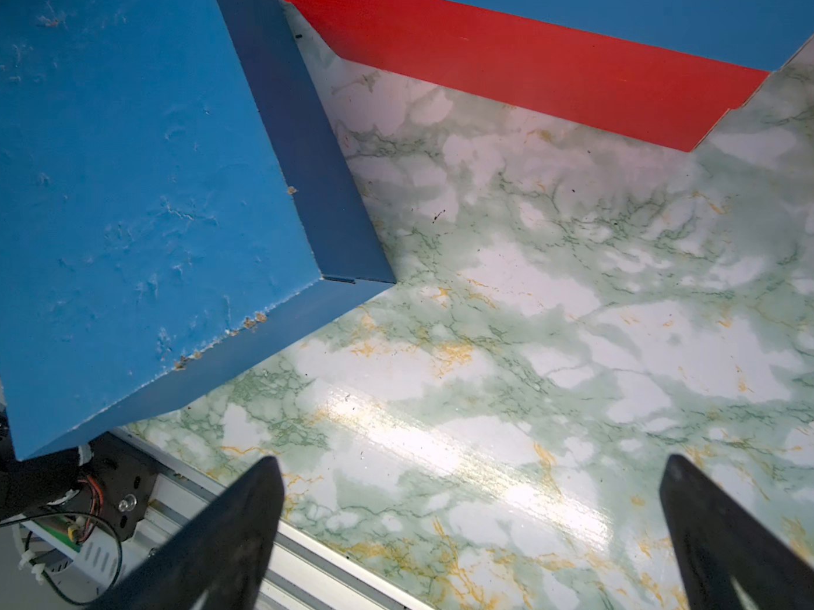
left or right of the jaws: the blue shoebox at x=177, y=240 For the blue shoebox at x=177, y=240, it's left.
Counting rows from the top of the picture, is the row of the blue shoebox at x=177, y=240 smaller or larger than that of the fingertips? The row number is smaller for the blue shoebox at x=177, y=240.
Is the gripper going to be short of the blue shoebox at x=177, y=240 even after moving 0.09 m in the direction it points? yes
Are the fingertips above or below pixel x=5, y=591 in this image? In the image, the fingertips are above pixel x=5, y=591.
